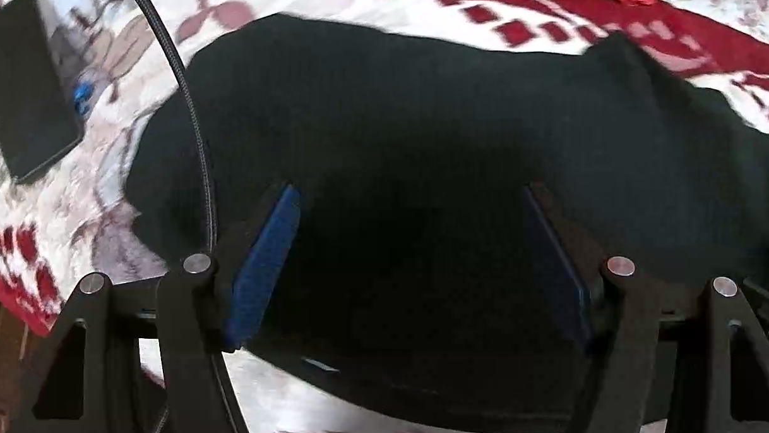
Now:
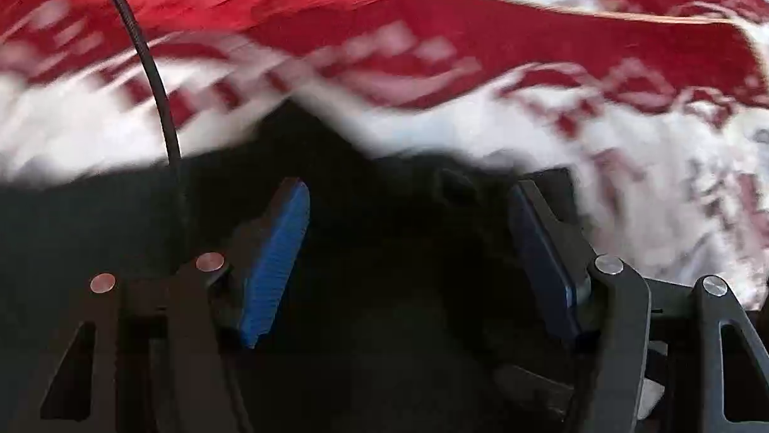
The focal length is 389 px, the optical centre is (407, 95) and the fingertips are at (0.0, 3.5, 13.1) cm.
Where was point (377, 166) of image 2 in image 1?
[691, 92]
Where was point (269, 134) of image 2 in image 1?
[601, 52]
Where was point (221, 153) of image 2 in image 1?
[570, 56]
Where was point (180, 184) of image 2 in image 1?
[543, 68]
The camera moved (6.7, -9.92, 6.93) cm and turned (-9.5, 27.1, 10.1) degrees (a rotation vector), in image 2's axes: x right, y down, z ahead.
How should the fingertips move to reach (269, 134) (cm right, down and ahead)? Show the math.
Same point in image 1: (601, 52)
Lens distortion: noticeable, but triangulation still works here
With the camera's turn undone = (601, 52) rotated by (9.5, -27.1, -10.1) degrees = (391, -24)
Shift in y = -24 - 134 = -158 px
Pixels from centre = -24 - 95 = -119 px
Depth = (focal length × move down - pixels from centre × move ahead) / shift = (389 × (-9.92) - (-119) × 6.93) / (-158) = (-3858.88 - (-824.67)) / (-158) = -3034.21 / (-158) = 19.2 cm
Right of the camera ≈ -7.1 cm
Down from the camera ≈ 2.0 cm
Offset = (right, down, depth) - fingertips = (-7.1, 2.0, 19.2) - (0.0, 3.5, 13.1) = (-7.1, -1.5, 6.1) cm
Would the fingertips close on that exact spot? no
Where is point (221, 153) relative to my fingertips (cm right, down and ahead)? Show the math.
Same point in image 1: (570, 56)
Lens distortion: noticeable, but triangulation still works here
With the camera's turn undone = (570, 56) rotated by (9.5, -27.1, -10.1) degrees = (365, -18)
Shift in y = -18 - 153 = -171 px
Pixels from centre = -18 - 95 = -113 px
Depth = (focal length × move down - pixels from centre × move ahead) / shift = (389 × (-9.92) - (-113) × 6.93) / (-171) = (-3858.88 - (-783.09)) / (-171) = -3075.79 / (-171) = 18.0 cm
Right of the camera ≈ -9.5 cm
Down from the camera ≈ 2.9 cm
Offset = (right, down, depth) - fingertips = (-9.5, 2.9, 18.0) - (0.0, 3.5, 13.1) = (-9.5, -0.6, 4.9) cm
Would the fingertips close on that exact spot? no
